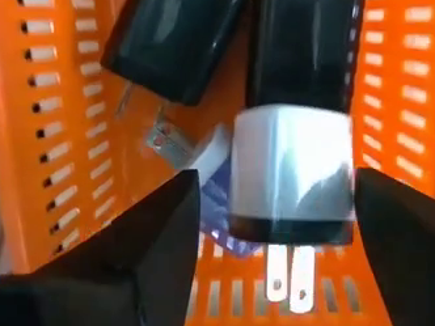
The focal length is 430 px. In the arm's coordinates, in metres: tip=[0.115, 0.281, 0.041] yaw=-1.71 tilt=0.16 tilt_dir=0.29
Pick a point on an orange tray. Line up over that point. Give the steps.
Orange tray: at (414, 72)
Going straight down, the gripper lands at: (289, 185)
Offset right in the image ≈ 0.033 m
Offset up in the image ≈ 0.028 m
Image right, in the arm's axes = (cos(yaw), sin(yaw)) = (cos(-1.71), sin(-1.71)) = (-0.139, -0.990)
Image up, in the arm's axes = (-sin(yaw), cos(yaw)) = (0.990, -0.139)
Move = offset right × image right + offset up × image up = 0.033 × (-0.139, -0.990) + 0.028 × (0.990, -0.139) = (0.023, -0.037) m
Target = tip + move = (0.115, 0.281) + (0.023, -0.037) = (0.138, 0.244) m
Distance to move = √(0.023² + (-0.037)²) = 0.044 m
Lined up before moving (within 0.02 m)? 0.044 ≥ 0.02, so no
